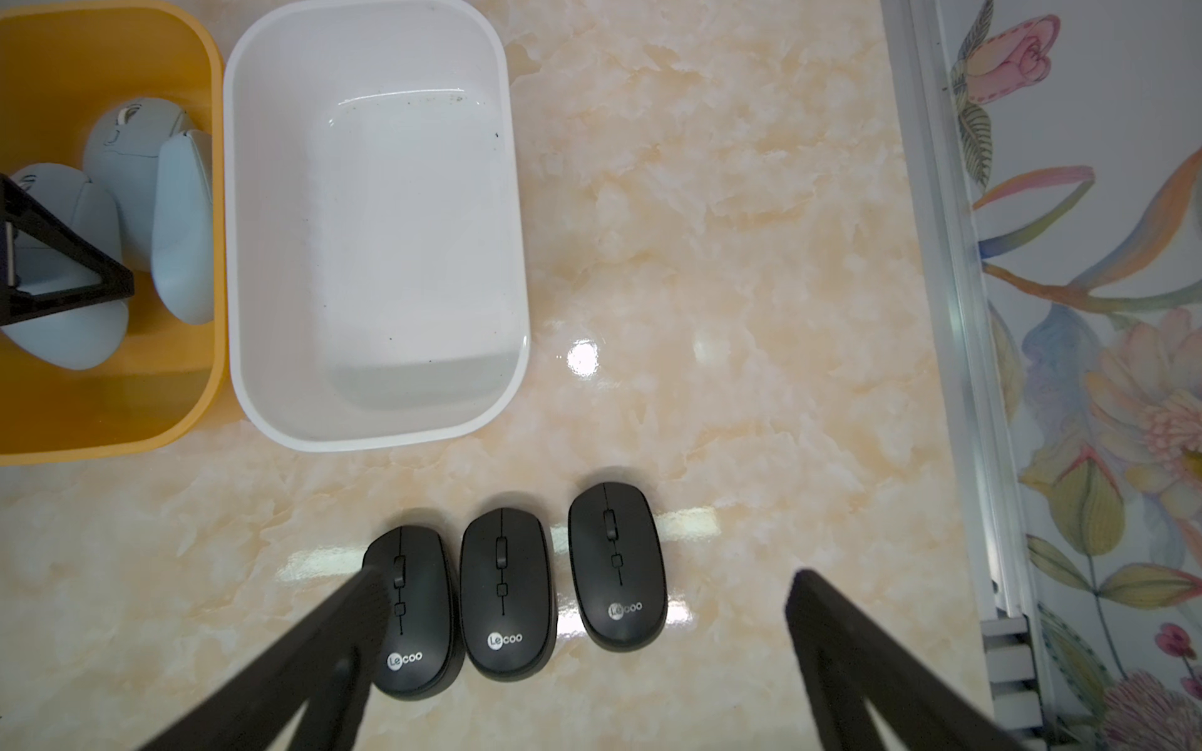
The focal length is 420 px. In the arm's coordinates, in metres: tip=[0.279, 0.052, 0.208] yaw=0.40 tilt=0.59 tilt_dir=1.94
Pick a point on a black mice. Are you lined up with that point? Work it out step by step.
Black mice: at (615, 554)
Spot straight below the gripper: (583, 478)
Gap right in the image ≈ 0.020 m
Gap up in the image ≈ -0.039 m
Image right, in the arm's axes = (cos(yaw), sin(yaw)) = (cos(0.40), sin(0.40)) = (0.921, 0.389)
Image up, in the arm's axes = (-sin(yaw), cos(yaw)) = (-0.389, 0.921)
Move = gap right × image right + gap up × image up = 0.020 × (0.921, 0.389) + (-0.039) × (-0.389, 0.921) = (0.034, -0.028) m
Goal = tip + move = (0.279, 0.052) + (0.034, -0.028) = (0.313, 0.024) m
Length of the move = √(0.034² + (-0.028)²) = 0.044 m
Lined up (within 0.02 m)? 0.044 ≥ 0.02, so no
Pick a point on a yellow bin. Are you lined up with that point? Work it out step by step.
Yellow bin: at (123, 418)
Spot straight below the gripper: (583, 478)
Gap right in the image ≈ -0.311 m
Gap up in the image ≈ 0.035 m
Image right, in the arm's axes = (cos(yaw), sin(yaw)) = (cos(0.40), sin(0.40)) = (0.921, 0.389)
Image up, in the arm's axes = (-sin(yaw), cos(yaw)) = (-0.389, 0.921)
Move = gap right × image right + gap up × image up = -0.311 × (0.921, 0.389) + 0.035 × (-0.389, 0.921) = (-0.300, -0.089) m
Goal = tip + move = (0.279, 0.052) + (-0.300, -0.089) = (-0.021, -0.037) m
Length of the move = √((-0.300)² + (-0.089)²) = 0.313 m
Lined up (within 0.02 m)? 0.313 ≥ 0.02, so no
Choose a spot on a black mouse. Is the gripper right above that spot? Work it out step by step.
Black mouse: at (419, 658)
Spot straight below the gripper: (583, 478)
Gap right in the image ≈ -0.097 m
Gap up in the image ≈ -0.095 m
Image right, in the arm's axes = (cos(yaw), sin(yaw)) = (cos(0.40), sin(0.40)) = (0.921, 0.389)
Image up, in the arm's axes = (-sin(yaw), cos(yaw)) = (-0.389, 0.921)
Move = gap right × image right + gap up × image up = -0.097 × (0.921, 0.389) + (-0.095) × (-0.389, 0.921) = (-0.052, -0.125) m
Goal = tip + move = (0.279, 0.052) + (-0.052, -0.125) = (0.227, -0.073) m
Length of the move = √((-0.052)² + (-0.125)²) = 0.135 m
Lined up (within 0.02 m)? 0.135 ≥ 0.02, so no
